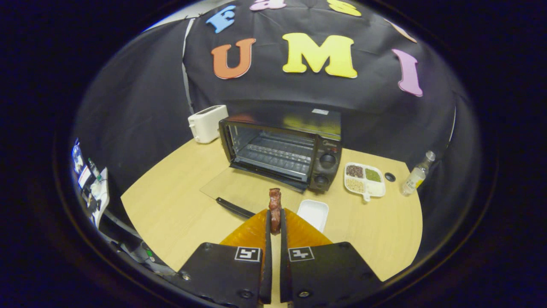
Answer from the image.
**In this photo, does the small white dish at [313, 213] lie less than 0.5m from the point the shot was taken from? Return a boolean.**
True

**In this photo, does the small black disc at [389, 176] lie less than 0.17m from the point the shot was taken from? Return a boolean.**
False

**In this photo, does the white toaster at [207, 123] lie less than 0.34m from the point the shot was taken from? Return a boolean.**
False

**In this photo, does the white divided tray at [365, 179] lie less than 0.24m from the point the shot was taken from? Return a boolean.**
False

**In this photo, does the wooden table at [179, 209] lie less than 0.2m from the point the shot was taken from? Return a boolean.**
False

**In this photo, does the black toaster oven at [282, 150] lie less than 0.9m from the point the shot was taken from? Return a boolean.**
True

